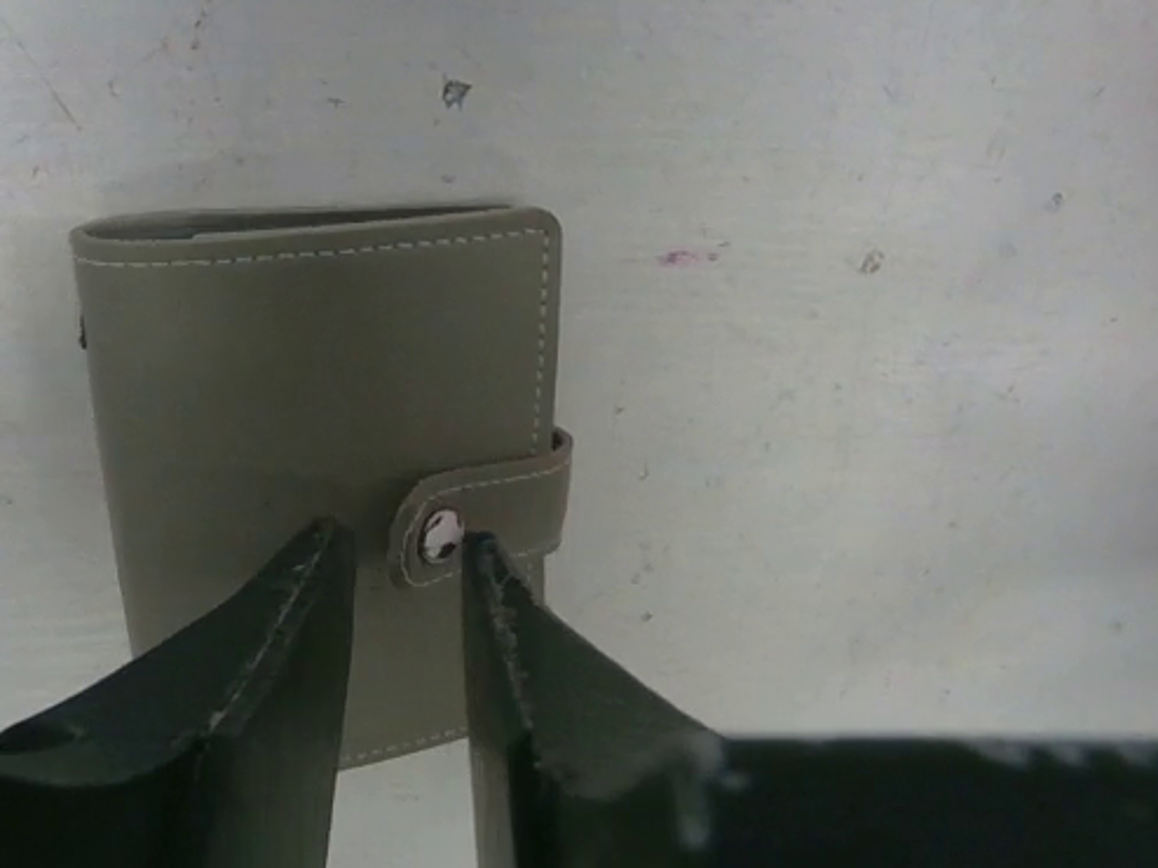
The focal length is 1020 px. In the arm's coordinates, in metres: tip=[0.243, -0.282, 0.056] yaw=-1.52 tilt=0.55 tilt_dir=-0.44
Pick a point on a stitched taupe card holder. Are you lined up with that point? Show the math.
Stitched taupe card holder: pixel (322, 346)
Going straight down, the gripper lands at: (369, 477)
Offset right in the image ~ -0.007 m
Offset up in the image ~ 0.023 m
Image right, in the arm's axes = (cos(yaw), sin(yaw)) = (cos(-1.52), sin(-1.52)) = (0.051, -0.999)
Image up, in the arm's axes = (-sin(yaw), cos(yaw)) = (0.999, 0.051)
Move = offset right * image right + offset up * image up = -0.007 * (0.051, -0.999) + 0.023 * (0.999, 0.051) = (0.023, 0.008) m
New position = tip + move = (0.243, -0.282) + (0.023, 0.008) = (0.266, -0.274) m
Length of the move = sqrt(0.023**2 + 0.008**2) = 0.024 m
Lined up (within 0.02 m)? 0.024 >= 0.02, so no
